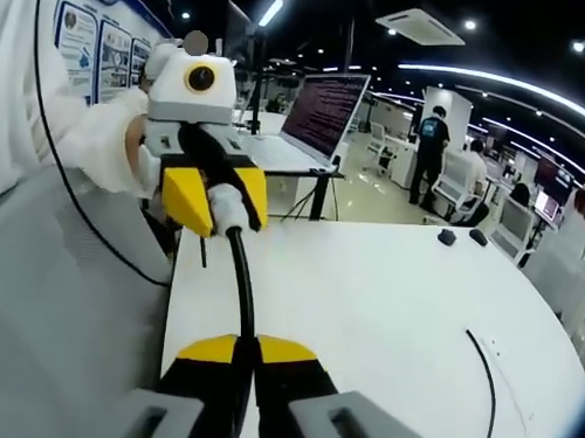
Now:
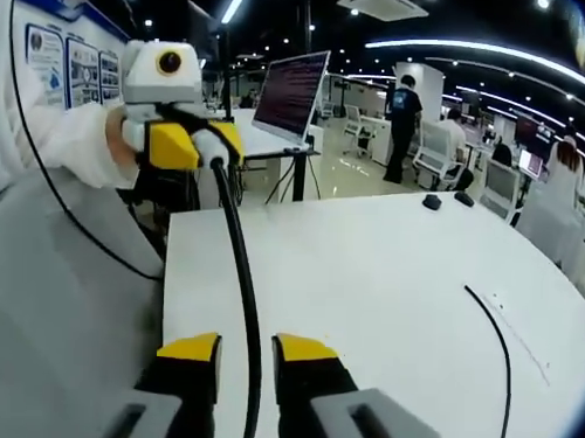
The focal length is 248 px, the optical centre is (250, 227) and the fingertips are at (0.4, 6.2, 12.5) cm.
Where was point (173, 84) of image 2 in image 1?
[202, 103]
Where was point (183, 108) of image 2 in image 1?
[209, 130]
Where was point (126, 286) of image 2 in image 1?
[132, 290]
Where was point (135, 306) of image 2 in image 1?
[139, 311]
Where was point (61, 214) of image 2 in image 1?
[73, 212]
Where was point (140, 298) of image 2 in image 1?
[146, 303]
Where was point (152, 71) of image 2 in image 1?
[180, 87]
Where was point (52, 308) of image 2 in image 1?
[55, 312]
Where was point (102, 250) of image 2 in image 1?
[111, 252]
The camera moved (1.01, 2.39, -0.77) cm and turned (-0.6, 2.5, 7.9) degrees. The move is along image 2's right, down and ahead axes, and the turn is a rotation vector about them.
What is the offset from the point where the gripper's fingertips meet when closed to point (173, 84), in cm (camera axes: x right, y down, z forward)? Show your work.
Same point in image 1: (202, 103)
Lens distortion: too large to triangulate
Depth by eye ≈ 20.2 cm
Right of the camera ≈ -7.4 cm
Down from the camera ≈ -13.8 cm
Offset = (right, down, depth) − fingertips = (-7.4, -13.8, 20.2) − (0.4, 6.2, 12.5) = (-7.8, -20.0, 7.7) cm
Between the fingers? no
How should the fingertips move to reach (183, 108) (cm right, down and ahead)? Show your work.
Same point in image 1: (209, 130)
Lens distortion: too large to triangulate
Depth by eye ≈ 20.4 cm
Right of the camera ≈ -6.2 cm
Down from the camera ≈ -11.1 cm
Offset = (right, down, depth) − fingertips = (-6.2, -11.1, 20.4) − (0.4, 6.2, 12.5) = (-6.6, -17.3, 7.9) cm
Between the fingers? no
